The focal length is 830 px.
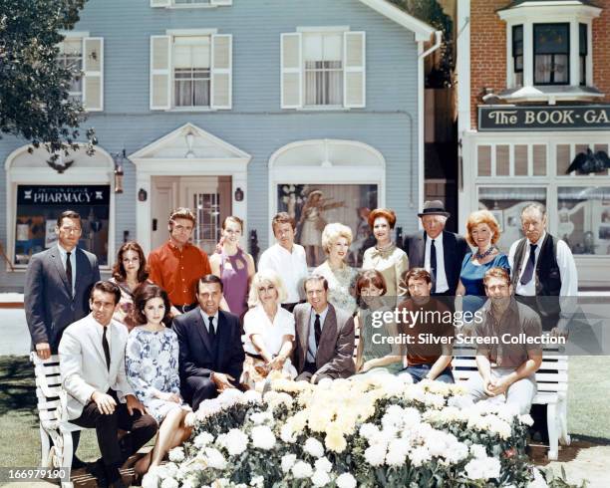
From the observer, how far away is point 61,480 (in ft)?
17.7

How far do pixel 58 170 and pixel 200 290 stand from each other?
1510 centimetres

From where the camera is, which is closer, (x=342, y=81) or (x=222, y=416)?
(x=222, y=416)

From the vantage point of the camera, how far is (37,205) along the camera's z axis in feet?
66.6

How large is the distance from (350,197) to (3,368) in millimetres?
10959

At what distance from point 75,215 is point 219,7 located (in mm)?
14426

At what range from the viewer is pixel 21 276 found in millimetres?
20328

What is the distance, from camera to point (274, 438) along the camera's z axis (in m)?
3.69

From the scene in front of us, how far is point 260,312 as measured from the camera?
20.9ft

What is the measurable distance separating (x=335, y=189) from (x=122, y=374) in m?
14.3

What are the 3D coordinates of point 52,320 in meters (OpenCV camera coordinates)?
(-1.88, 0.57, 6.18)

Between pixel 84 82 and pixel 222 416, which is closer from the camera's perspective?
pixel 222 416

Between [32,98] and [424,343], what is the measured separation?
6.09m

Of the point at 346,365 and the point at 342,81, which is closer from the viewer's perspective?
the point at 346,365

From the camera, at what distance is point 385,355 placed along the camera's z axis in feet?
21.0

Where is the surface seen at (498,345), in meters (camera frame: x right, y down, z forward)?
(1.41, 0.74, 6.05)

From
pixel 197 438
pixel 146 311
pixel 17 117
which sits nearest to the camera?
pixel 197 438

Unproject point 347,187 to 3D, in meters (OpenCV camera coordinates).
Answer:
(1.00, -1.33, 19.62)

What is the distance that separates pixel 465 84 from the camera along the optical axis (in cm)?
2003

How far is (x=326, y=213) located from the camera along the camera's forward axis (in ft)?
64.5

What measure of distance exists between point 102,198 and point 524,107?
10379 millimetres

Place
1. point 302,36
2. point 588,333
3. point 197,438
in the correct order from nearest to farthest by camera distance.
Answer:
point 197,438
point 588,333
point 302,36

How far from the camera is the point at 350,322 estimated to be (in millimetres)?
6164
